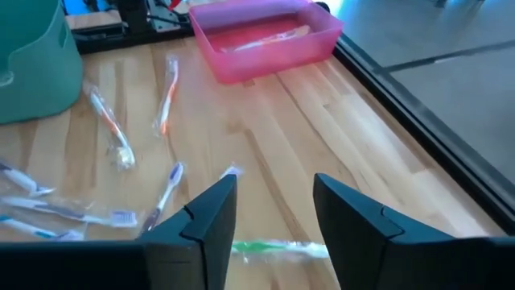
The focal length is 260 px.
Q: Would a small pan to the left move the green bin near x=40, y=57 closer to the edge of the picture?
A: No
Q: When the gripper slides sideways to push the toothbrush near x=175, y=176, which side of the gripper leads, left or right, from the camera's view?
A: Left
